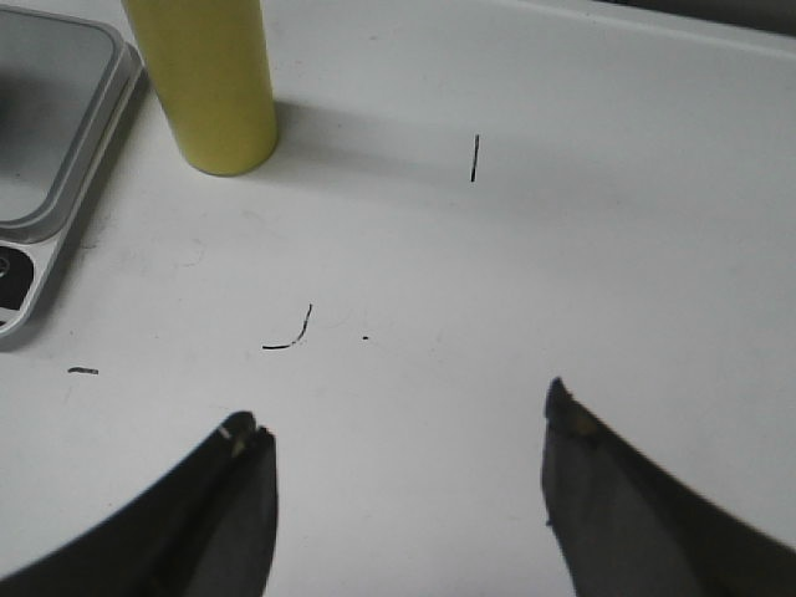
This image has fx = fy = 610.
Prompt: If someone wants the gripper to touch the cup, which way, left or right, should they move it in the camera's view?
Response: Left.

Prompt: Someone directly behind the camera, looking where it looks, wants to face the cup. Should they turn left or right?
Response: Left.

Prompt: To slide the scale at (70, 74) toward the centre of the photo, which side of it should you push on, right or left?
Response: Left.

